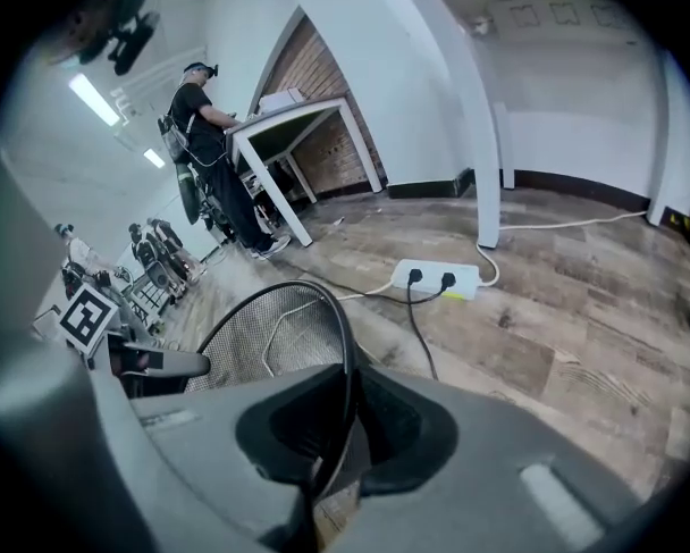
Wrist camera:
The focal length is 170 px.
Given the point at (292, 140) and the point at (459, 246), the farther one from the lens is the point at (292, 140).
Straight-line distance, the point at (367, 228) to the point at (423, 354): 26.7 in.
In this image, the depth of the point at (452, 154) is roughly 23.4 in.
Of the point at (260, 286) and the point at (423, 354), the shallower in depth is the point at (423, 354).
